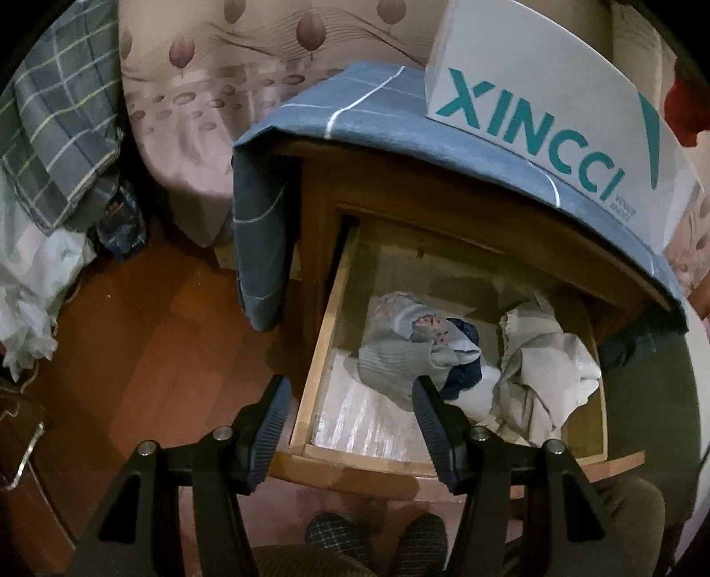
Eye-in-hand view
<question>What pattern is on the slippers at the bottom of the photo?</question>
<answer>A checked grid pattern</answer>
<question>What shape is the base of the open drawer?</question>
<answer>Roughly rectangular</answer>
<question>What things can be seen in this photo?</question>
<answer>There is an open wooden drawer with crumpled clothes in it, a table with a blue cloth and a white box on top, a patterned curtain, plastic bags, a pair of feet in slippers and two black gripper fingers.</answer>
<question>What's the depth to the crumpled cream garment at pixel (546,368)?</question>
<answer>19.7 cm</answer>
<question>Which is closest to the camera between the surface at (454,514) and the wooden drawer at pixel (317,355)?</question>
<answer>the wooden drawer at pixel (317,355)</answer>
